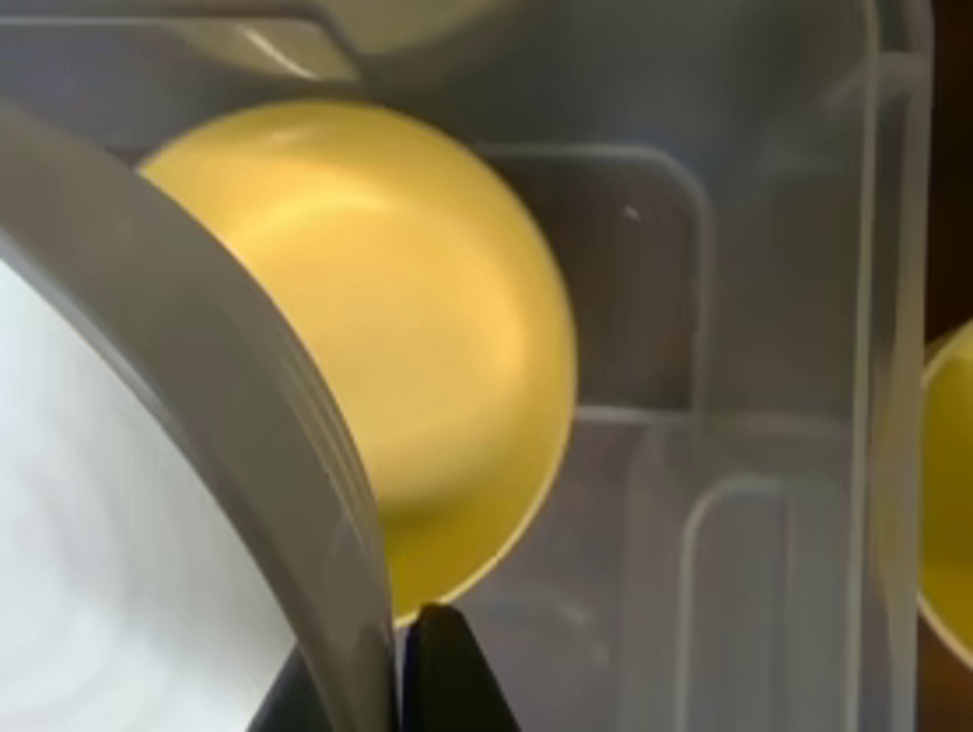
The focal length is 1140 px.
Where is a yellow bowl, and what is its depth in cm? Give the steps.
Location: (390, 243)
Edges: (286, 105), (526, 524)
Apparent size = √((526 − 286)² + (524 − 105)²) = 483 px
True size ≈ 10.9 cm
Distance from the camera = focal length × true size / apparent size = 1140 × 10.9 / 483 = 25.7 cm
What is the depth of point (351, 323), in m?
0.288
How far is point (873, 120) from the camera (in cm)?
16.8
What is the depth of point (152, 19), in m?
0.225
